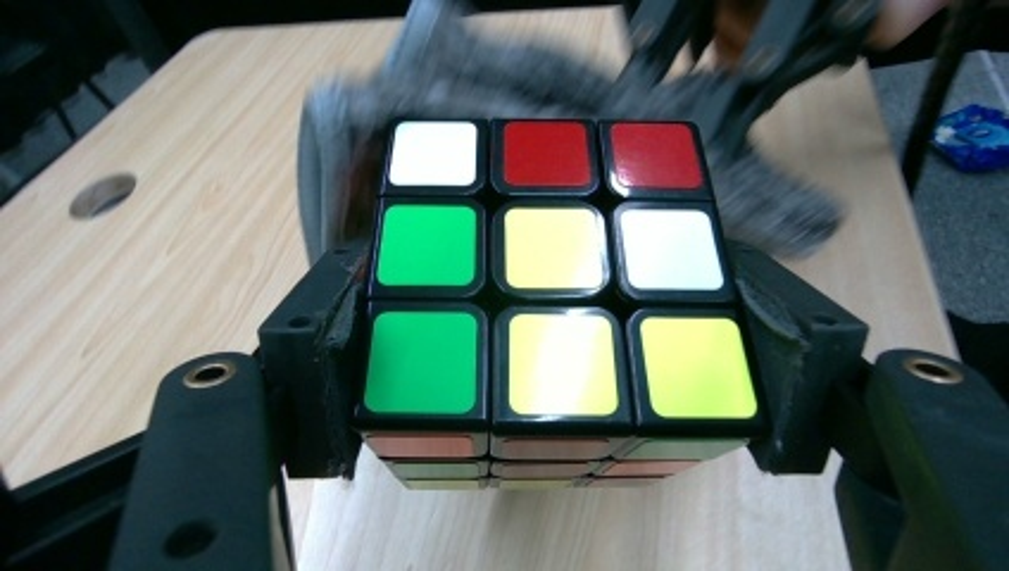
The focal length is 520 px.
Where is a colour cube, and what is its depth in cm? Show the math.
Pixel: (562, 374)
Endpoints: (370, 304), (738, 304)
Apparent span = 738 − 370 = 368 px
True span ≈ 5.7 cm
Depth = focal length × true span ÷ apparent span = 520 × 5.7 ÷ 368 = 8.1 cm
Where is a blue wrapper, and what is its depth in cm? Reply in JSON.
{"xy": [972, 129], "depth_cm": 108.1}
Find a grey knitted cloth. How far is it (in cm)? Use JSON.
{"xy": [776, 208], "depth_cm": 14.4}
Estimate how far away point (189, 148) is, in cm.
40.3
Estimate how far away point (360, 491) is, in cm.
21.2
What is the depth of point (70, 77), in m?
1.739
